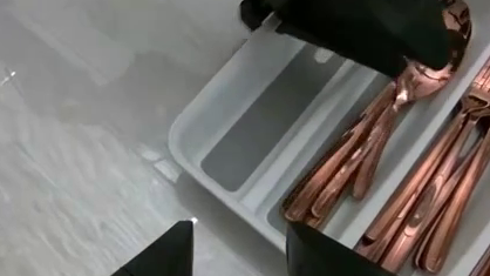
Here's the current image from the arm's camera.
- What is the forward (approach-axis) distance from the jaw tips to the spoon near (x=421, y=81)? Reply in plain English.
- 169 millimetres ahead.
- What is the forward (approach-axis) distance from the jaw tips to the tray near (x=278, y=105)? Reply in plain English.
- 177 millimetres ahead.
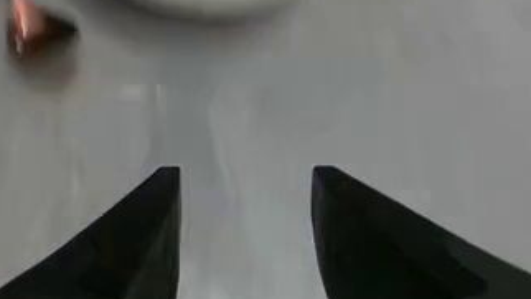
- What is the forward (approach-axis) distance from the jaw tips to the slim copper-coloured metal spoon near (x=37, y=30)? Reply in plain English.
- 215 millimetres ahead.
